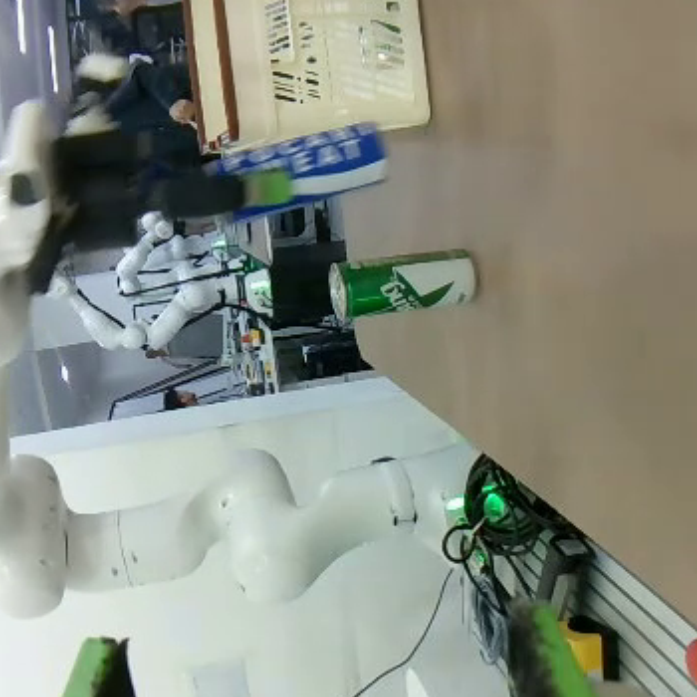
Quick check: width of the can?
48 mm
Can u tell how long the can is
135 mm
